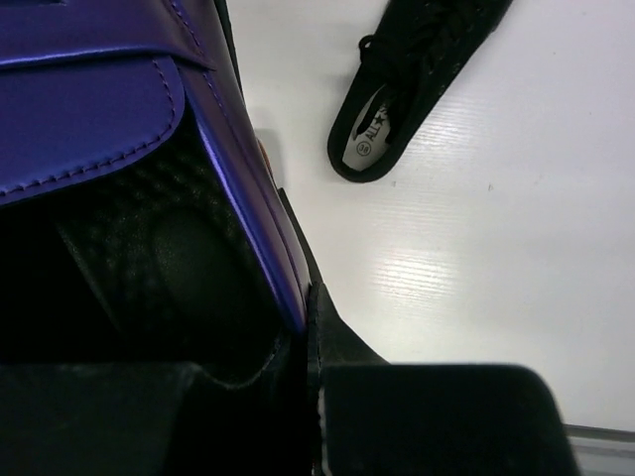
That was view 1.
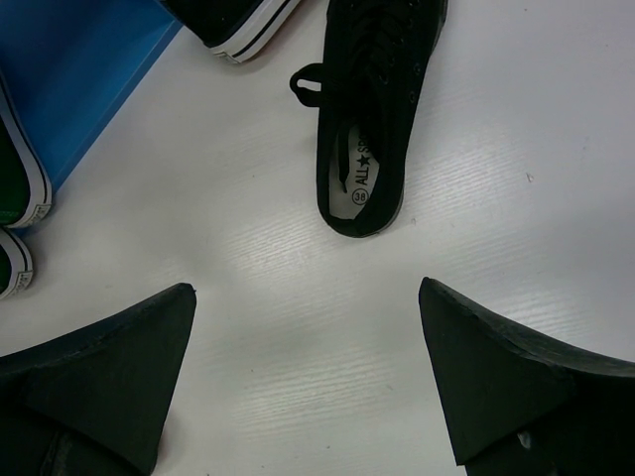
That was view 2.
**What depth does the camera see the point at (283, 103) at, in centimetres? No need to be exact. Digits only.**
34

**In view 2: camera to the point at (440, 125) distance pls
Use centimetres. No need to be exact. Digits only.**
31

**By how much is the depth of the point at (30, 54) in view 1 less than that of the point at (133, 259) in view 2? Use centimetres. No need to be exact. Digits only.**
30

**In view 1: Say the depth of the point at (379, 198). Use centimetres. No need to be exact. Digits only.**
38

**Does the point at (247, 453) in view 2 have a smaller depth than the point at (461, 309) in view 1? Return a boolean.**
True

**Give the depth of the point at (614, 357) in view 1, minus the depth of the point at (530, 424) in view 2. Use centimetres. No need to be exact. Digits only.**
33

